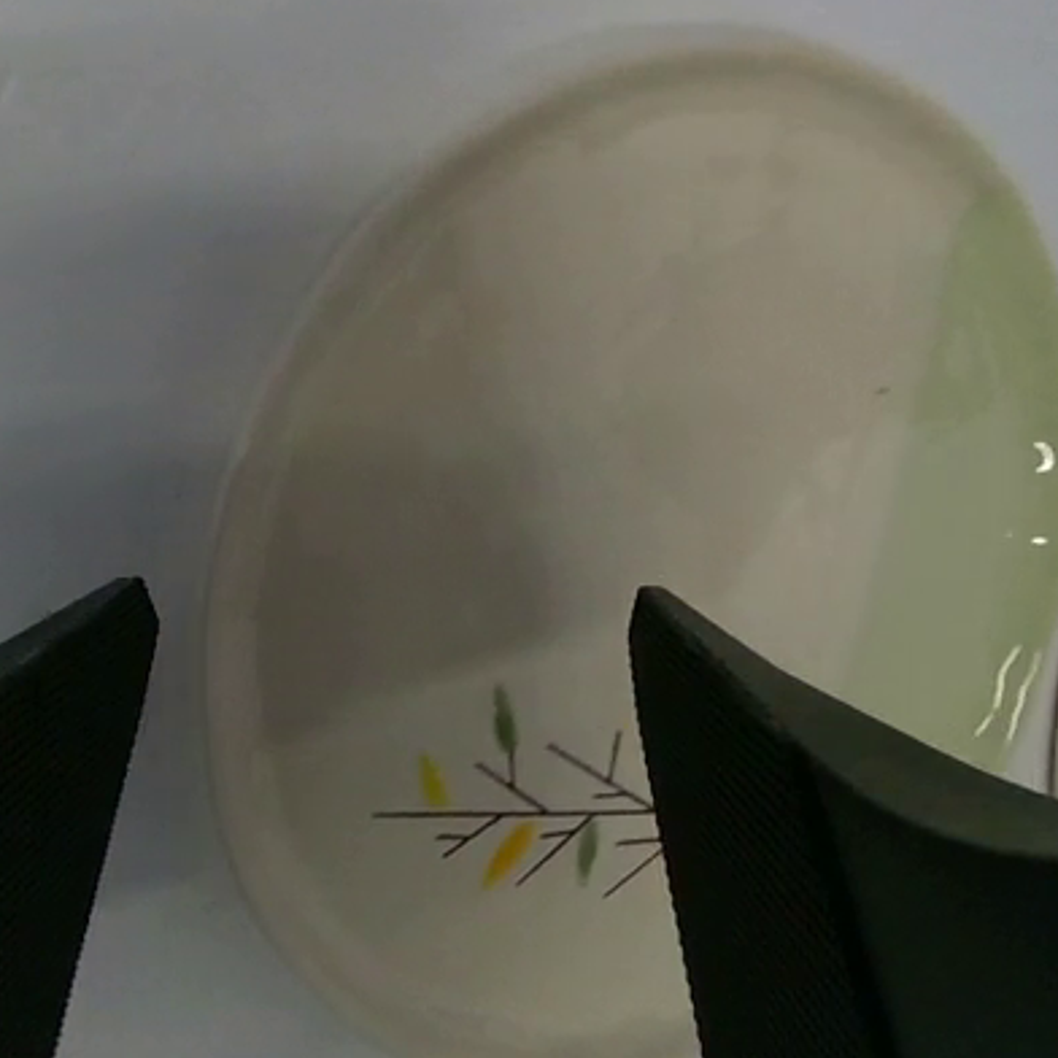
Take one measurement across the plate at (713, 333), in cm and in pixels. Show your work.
True size ≈ 20.5 cm
Edge pixels: (253, 906), (1005, 181)
Apparent size = √((1005 − 253)² + (906 − 181)²) = 1045 px
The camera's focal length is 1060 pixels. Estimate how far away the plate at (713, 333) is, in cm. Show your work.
Distance = focal length × true size / apparent size = 1060 × 20.5 / 1045 = 20.8 cm
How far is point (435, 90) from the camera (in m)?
0.163
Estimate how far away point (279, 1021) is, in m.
0.187
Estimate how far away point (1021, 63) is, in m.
0.213
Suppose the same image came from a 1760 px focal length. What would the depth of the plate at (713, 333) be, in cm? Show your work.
Distance = focal length × true size / apparent size = 1760 × 20.5 / 1045 = 34.5 cm
